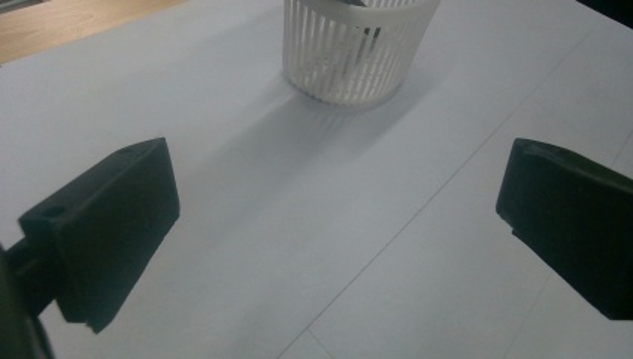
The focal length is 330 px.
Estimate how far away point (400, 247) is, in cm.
21.8
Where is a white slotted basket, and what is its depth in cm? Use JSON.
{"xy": [350, 44], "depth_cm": 21.4}
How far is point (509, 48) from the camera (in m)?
0.36
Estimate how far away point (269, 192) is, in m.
0.23
